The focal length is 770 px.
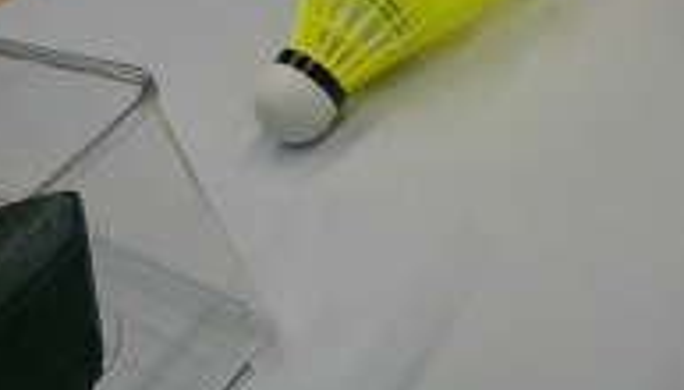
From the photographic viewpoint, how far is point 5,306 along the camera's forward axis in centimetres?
8.1

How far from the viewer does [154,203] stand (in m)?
0.157

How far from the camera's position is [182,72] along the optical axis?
32.7cm

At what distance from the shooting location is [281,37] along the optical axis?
1.067 feet

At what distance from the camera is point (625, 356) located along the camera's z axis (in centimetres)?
16.7

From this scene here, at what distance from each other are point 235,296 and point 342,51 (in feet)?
0.330

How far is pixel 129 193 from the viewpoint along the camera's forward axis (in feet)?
0.494

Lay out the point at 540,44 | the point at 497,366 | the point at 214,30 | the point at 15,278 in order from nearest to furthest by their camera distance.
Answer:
the point at 15,278 < the point at 497,366 < the point at 540,44 < the point at 214,30

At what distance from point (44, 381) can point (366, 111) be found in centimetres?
19.2

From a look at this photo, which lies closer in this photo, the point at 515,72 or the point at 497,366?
the point at 497,366

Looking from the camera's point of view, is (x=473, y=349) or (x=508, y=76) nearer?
(x=473, y=349)

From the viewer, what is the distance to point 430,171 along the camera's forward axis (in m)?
0.234

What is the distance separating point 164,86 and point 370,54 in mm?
104

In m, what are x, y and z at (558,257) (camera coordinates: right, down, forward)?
(0.056, 0.016, 0.195)

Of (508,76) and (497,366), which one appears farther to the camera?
(508,76)

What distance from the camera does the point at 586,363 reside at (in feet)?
0.553

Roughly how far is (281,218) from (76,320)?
0.146 meters

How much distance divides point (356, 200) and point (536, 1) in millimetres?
114

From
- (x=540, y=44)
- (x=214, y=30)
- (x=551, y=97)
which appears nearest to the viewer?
(x=551, y=97)

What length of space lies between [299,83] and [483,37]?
76 millimetres

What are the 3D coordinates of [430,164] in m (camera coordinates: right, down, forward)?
(0.028, -0.009, 0.237)

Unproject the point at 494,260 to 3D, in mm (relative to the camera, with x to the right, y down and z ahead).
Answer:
(40, 17, 200)

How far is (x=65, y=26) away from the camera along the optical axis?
397 mm
